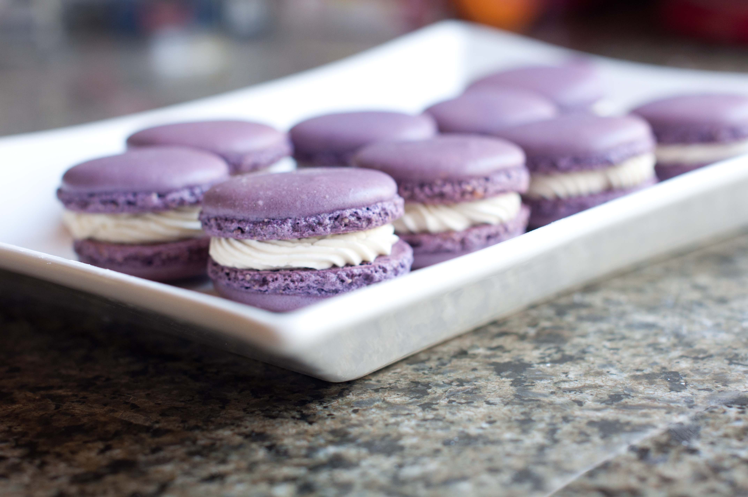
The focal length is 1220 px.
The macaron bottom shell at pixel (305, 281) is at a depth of 27 centimetres.
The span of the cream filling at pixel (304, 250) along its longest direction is 4 centimetres.
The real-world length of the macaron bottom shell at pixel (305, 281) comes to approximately 4 centimetres.
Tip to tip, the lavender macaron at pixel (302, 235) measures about 4 centimetres.
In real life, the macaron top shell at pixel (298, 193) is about 4 centimetres long.
